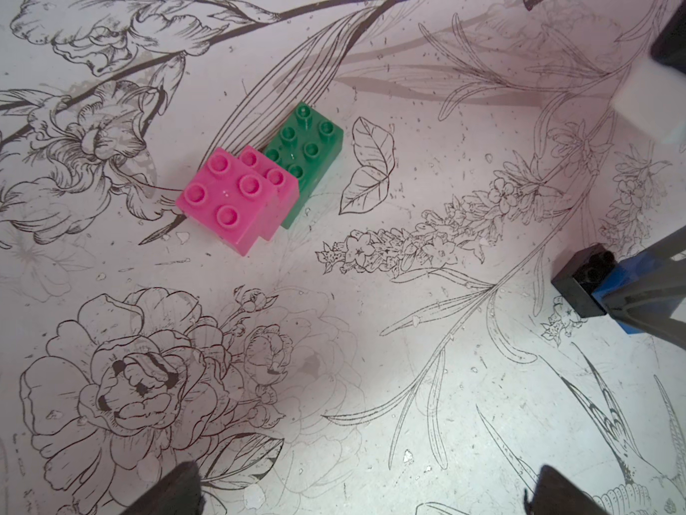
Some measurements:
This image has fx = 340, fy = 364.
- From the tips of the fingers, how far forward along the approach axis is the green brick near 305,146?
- 14.7 cm forward.
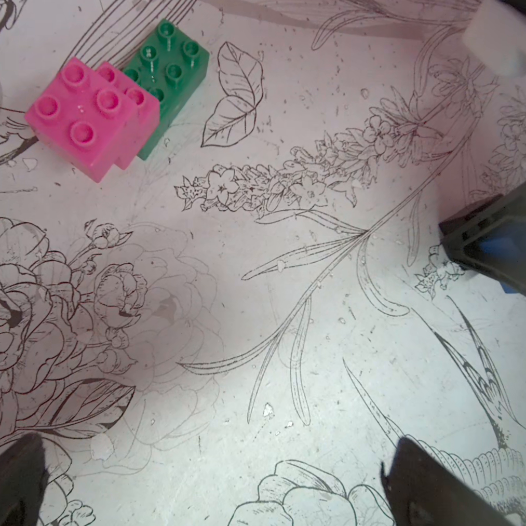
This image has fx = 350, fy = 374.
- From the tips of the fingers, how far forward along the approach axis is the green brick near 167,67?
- 14.3 cm forward.
